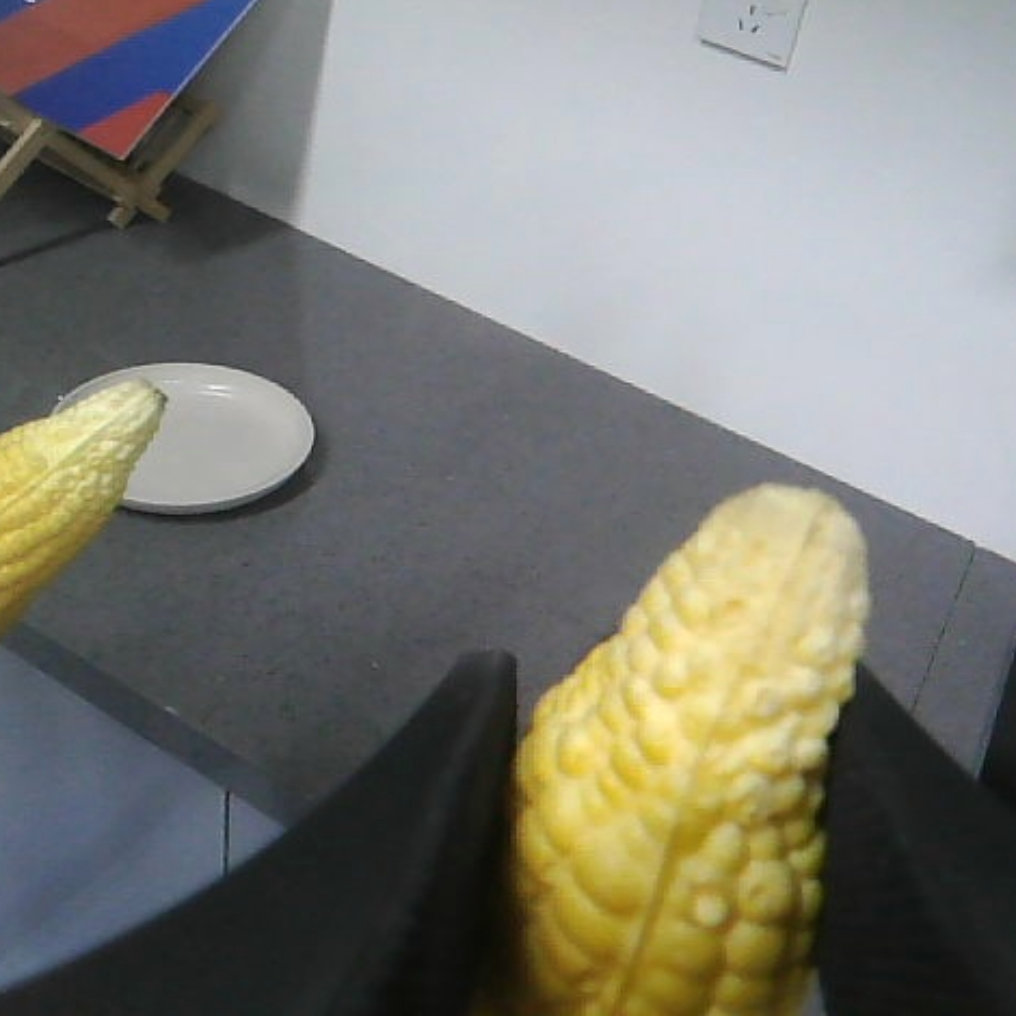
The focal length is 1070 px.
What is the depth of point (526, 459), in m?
0.994
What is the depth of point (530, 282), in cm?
115.5
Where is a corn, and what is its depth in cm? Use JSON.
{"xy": [666, 852], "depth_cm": 9.6}
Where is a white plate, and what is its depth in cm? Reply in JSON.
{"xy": [234, 437], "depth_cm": 91.0}
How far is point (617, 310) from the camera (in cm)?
112.5
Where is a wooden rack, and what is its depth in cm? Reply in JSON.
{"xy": [132, 182], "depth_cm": 113.1}
